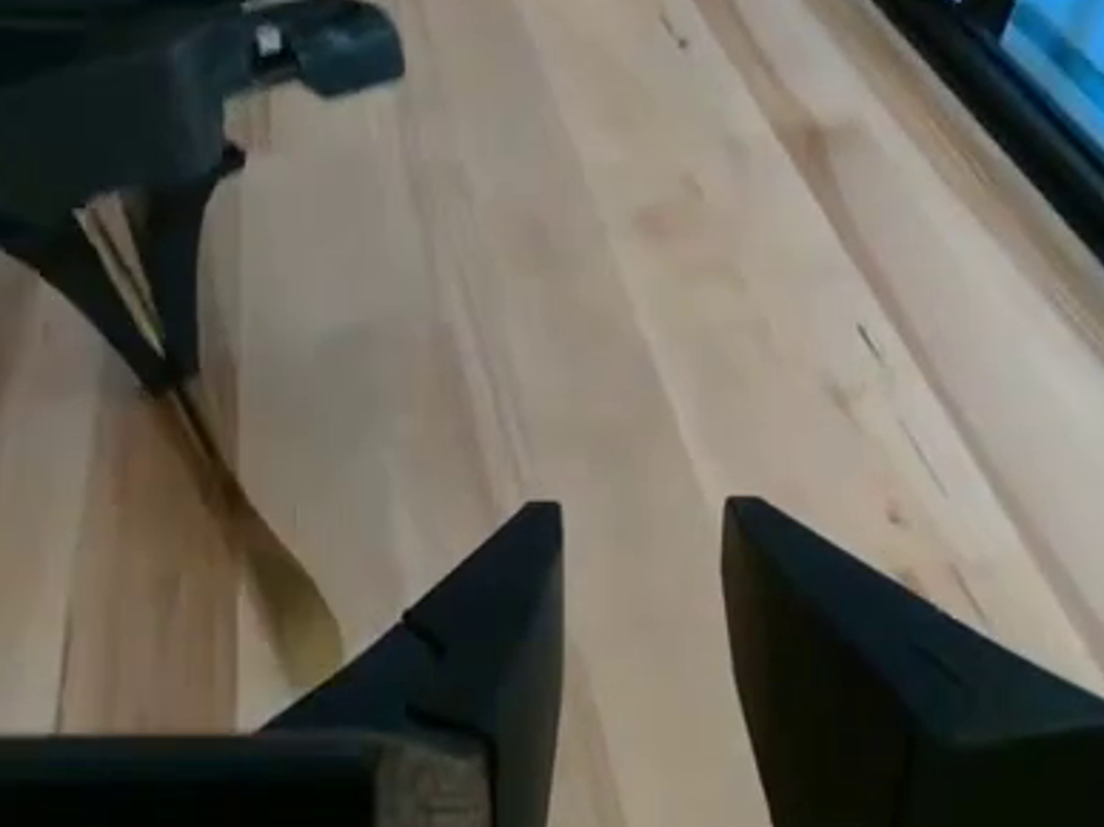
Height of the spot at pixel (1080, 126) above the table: 19 millimetres
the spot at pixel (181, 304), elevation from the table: 18 millimetres
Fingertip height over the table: 137 millimetres
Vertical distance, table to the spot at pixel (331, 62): 82 millimetres
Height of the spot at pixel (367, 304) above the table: 0 millimetres
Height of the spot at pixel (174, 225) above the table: 45 millimetres
